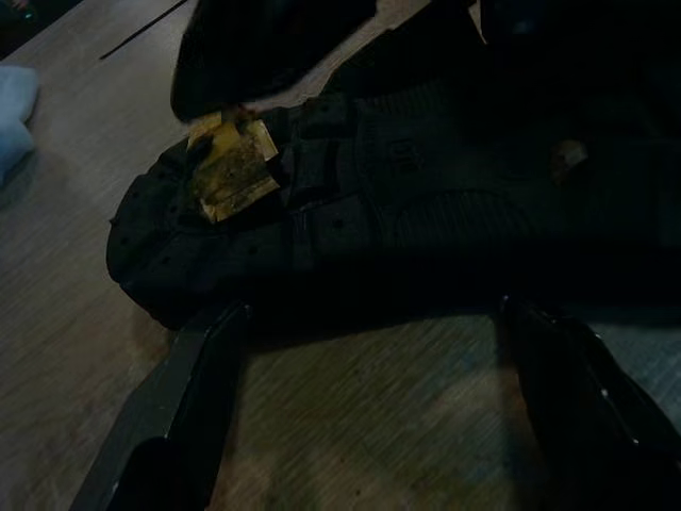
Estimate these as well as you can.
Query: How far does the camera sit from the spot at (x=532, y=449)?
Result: about 0.10 metres
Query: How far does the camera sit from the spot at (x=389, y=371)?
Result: about 0.11 metres
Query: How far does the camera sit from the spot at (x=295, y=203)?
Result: about 0.12 metres
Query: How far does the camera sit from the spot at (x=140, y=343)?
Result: about 0.15 metres
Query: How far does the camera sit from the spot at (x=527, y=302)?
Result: about 0.09 metres
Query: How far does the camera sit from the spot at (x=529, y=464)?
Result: about 0.09 metres
